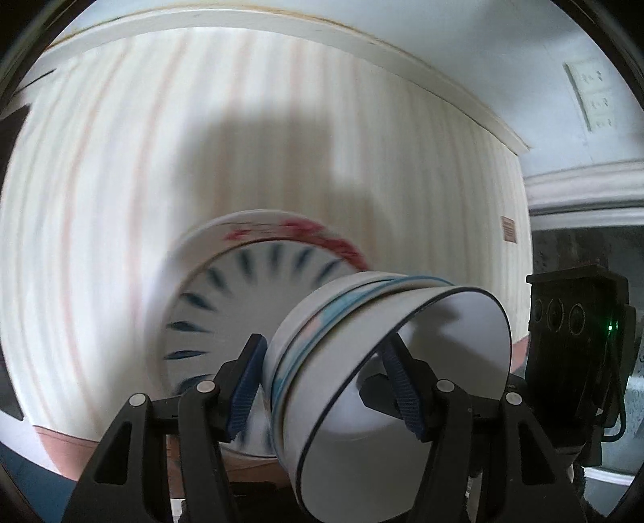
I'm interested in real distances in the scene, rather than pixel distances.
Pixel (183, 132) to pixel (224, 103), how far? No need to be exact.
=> 5 centimetres
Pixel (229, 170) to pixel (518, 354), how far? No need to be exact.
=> 67 centimetres
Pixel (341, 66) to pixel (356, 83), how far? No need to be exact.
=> 3 centimetres
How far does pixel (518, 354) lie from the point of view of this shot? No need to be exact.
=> 43 centimetres
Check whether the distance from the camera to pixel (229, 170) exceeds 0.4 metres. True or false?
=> false
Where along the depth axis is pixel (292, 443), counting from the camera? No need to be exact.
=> 7 centimetres
